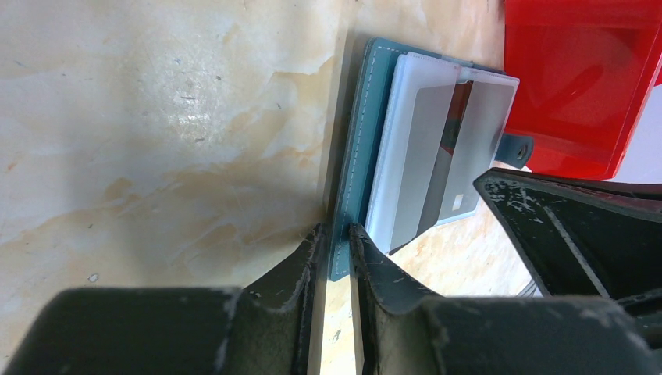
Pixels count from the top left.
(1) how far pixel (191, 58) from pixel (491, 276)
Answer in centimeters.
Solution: I'd say 42.5 cm.
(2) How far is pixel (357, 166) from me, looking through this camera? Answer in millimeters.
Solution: Close to 141 mm.
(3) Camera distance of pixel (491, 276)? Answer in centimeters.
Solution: The camera is 41.5 cm from pixel (491, 276).
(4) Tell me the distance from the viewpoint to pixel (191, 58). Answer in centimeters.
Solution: 8.9 cm from the camera.
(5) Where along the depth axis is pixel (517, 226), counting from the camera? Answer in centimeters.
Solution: That's 17.7 cm.
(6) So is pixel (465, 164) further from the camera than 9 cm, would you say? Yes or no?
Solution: Yes.
